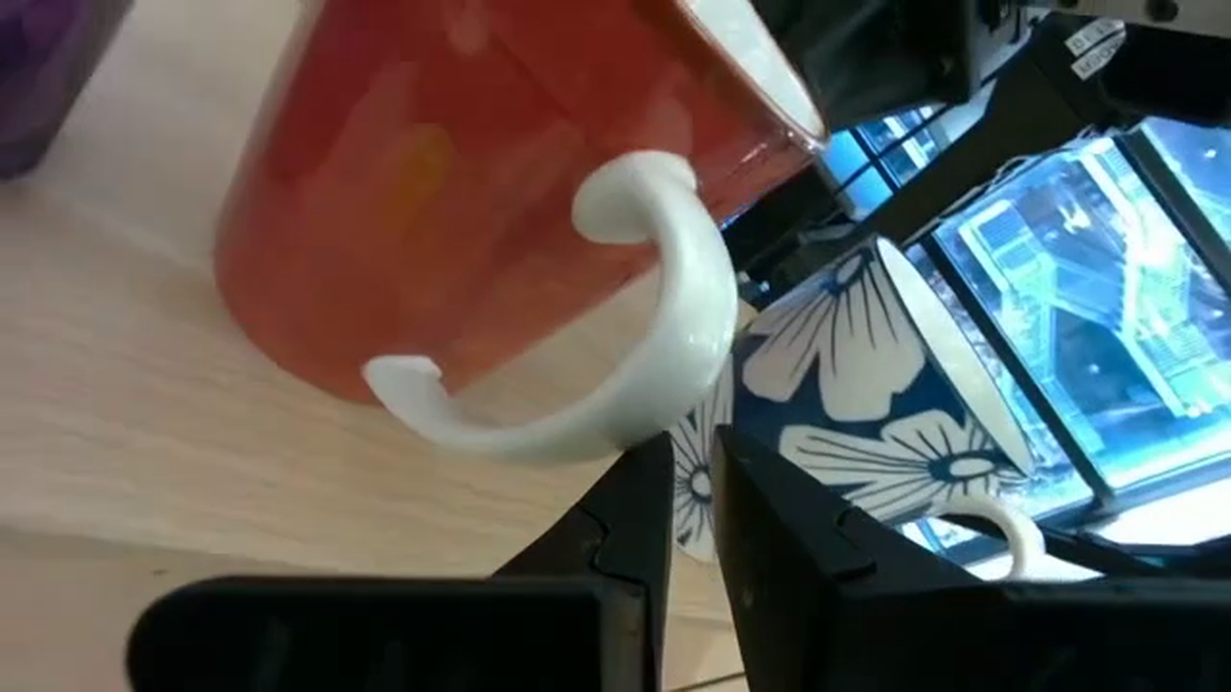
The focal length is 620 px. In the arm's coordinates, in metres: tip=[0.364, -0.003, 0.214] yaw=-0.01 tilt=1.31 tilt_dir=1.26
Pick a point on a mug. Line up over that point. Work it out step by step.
Mug: at (497, 141)
Going straight down, the gripper lands at: (429, 592)
Offset right in the picture ≈ -0.054 m (measured parallel to the ground, though from here the point appears right of the landing spot)
Offset up in the picture ≈ 0.022 m
Picture right, in the arm's axes = (cos(yaw), sin(yaw)) = (cos(-0.01), sin(-0.01)) = (1.000, -0.010)
Picture up, in the arm's axes = (-sin(yaw), cos(yaw)) = (0.010, 1.000)
Move = offset right × picture right + offset up × picture up = -0.054 × (1.000, -0.010) + 0.022 × (0.010, 1.000) = (-0.054, 0.023) m
Goal = tip + move = (0.364, -0.003) + (-0.054, 0.023) = (0.310, 0.020) m
Distance to move = √((-0.054)² + 0.023²) = 0.059 m
Lined up already (within 0.02 m)? 0.059 ≥ 0.02, so no
